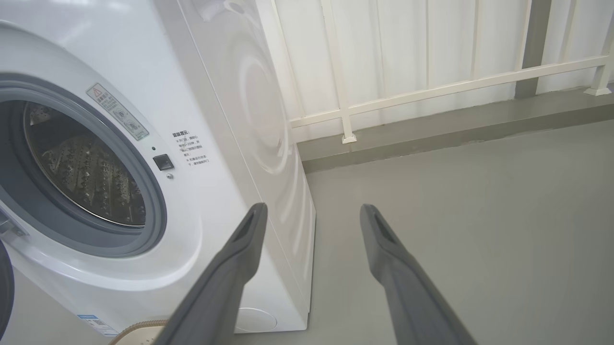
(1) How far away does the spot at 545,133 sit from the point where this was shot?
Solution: Around 93.9 cm.
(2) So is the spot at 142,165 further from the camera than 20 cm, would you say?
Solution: Yes.
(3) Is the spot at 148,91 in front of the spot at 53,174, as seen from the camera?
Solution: Yes.
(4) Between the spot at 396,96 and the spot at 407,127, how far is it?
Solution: Around 17.2 cm.
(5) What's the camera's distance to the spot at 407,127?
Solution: Around 119.2 cm.
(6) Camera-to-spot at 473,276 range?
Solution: Around 54.5 cm.
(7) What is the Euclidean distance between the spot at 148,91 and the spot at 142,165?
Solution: Around 12.3 cm.
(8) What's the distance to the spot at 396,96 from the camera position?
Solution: Around 111.4 cm.
